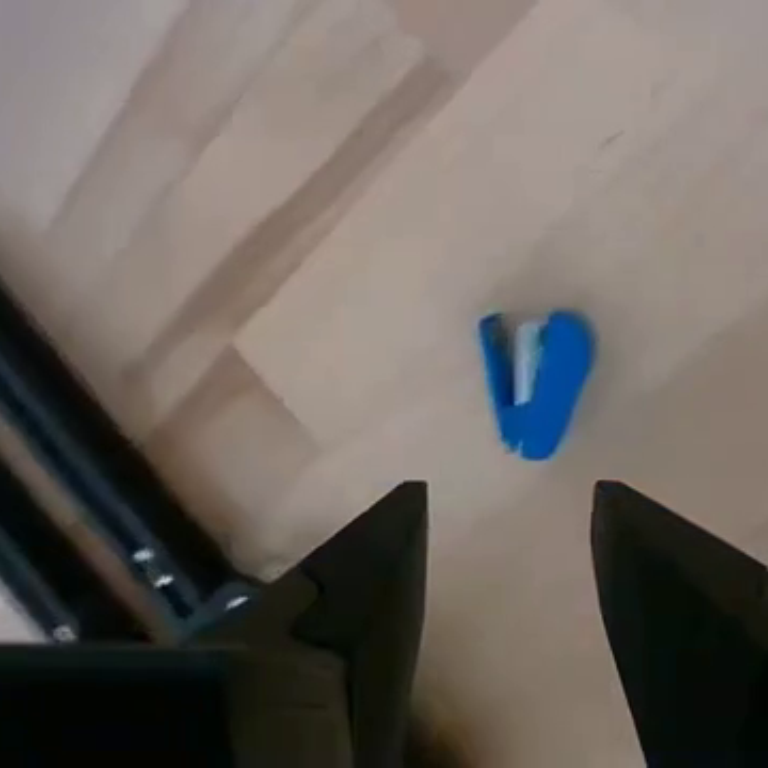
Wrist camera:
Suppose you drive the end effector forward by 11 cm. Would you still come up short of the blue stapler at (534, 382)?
No
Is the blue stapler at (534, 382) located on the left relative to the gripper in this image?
No
